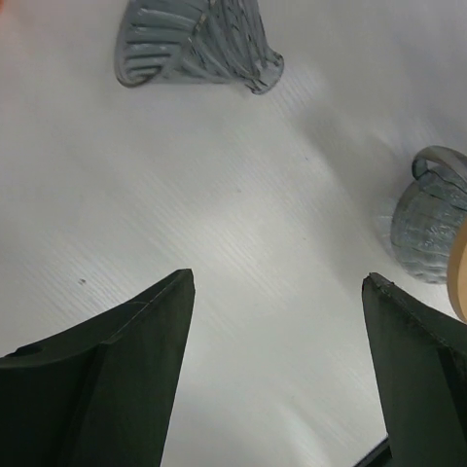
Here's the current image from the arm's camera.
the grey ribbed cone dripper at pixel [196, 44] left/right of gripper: Left.
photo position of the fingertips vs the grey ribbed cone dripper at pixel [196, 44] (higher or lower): Lower.
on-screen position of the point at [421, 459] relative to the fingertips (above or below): Below.
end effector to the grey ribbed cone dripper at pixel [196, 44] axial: 17.8 centimetres.
